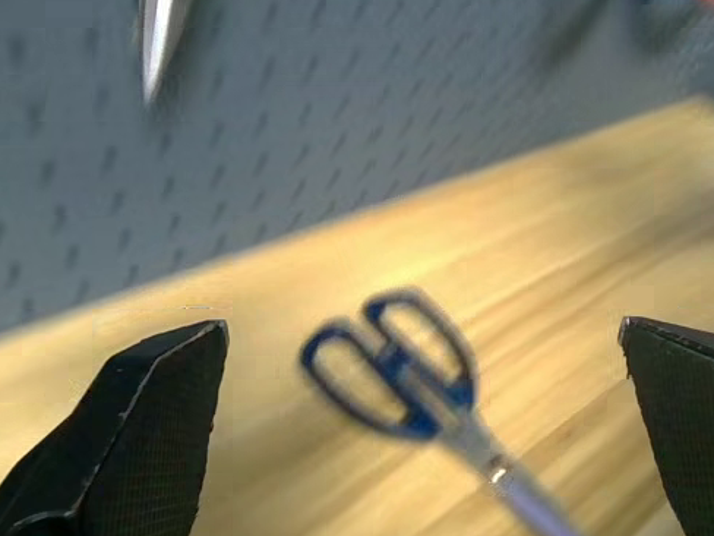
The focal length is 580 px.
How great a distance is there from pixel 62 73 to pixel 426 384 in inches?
8.00

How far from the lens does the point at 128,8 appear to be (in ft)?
0.69

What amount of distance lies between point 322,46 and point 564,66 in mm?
202

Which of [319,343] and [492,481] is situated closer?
[492,481]

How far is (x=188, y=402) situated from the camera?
8.6 cm

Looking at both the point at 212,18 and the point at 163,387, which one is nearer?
the point at 163,387

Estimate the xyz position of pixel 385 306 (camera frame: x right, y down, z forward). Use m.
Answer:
(0.016, 0.022, 0.320)

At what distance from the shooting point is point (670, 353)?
0.09m

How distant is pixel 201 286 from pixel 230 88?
110 millimetres

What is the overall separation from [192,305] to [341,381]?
8.9cm

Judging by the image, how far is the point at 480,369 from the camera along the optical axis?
0.981ft

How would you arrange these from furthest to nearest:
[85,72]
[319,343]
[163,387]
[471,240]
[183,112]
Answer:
[471,240] > [319,343] > [183,112] > [85,72] > [163,387]

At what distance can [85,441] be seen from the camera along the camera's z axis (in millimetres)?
66

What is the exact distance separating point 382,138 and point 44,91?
6.96 inches

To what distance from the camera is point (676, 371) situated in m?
0.09

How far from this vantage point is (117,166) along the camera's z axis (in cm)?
24.9

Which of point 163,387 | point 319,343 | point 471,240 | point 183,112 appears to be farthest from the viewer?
point 471,240

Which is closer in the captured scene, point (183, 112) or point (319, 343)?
point (183, 112)

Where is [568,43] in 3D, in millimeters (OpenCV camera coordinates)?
(137, -146, 375)

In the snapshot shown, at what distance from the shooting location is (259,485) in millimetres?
242

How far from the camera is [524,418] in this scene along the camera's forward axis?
28.2cm

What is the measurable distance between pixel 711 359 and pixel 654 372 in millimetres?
16

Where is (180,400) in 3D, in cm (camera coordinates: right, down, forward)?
(-2.5, 1.9, 8.3)
